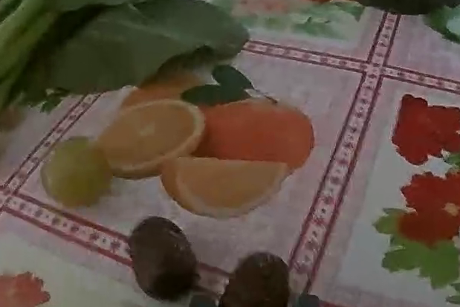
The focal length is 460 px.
1. Which way must the dark brown fruit at (160,247) move to reach the green round fruit at (76,174), left or right?
left
2. When the dark brown fruit at (160,247) is moved to the green round fruit at (76,174), is the motion up or down in the image?
up
3. Fingers open to 2 inches. Is the dark brown fruit at (160,247) narrow enough for them? (Y/N)
Y
